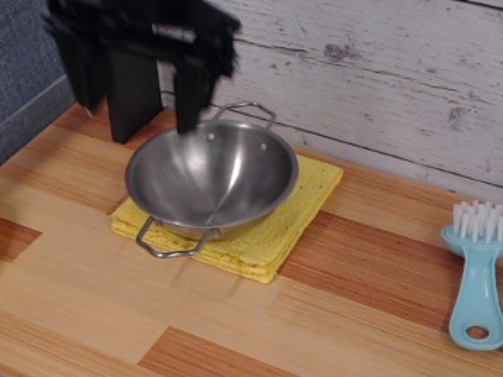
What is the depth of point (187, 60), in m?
0.43
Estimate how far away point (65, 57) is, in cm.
45.2
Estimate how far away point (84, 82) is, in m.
0.46
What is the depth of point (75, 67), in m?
0.46
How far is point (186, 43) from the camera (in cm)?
44.4
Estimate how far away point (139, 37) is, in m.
0.44
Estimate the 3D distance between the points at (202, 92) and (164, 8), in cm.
4.4
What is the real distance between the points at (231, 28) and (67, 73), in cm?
9.5
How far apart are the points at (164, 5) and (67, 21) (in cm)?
5.2
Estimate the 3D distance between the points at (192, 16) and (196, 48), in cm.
1.5
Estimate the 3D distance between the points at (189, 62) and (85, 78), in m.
0.06
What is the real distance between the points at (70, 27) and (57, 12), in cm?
1.5
